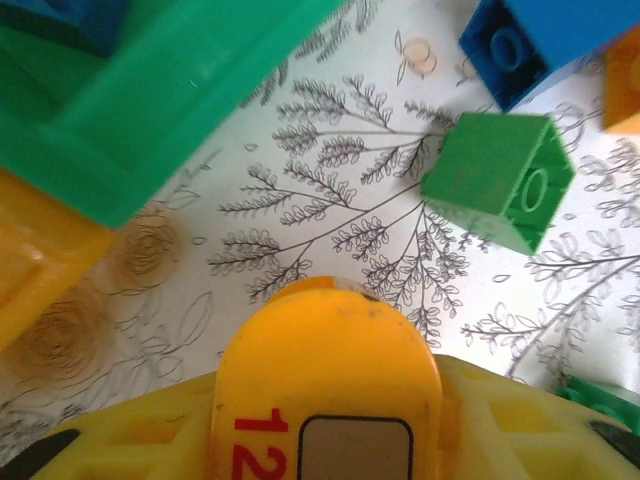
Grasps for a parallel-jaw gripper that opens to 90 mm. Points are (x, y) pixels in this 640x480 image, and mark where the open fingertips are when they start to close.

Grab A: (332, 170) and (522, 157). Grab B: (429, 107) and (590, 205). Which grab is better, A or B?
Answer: B

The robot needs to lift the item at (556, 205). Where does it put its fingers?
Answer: [[379, 125], [610, 245]]

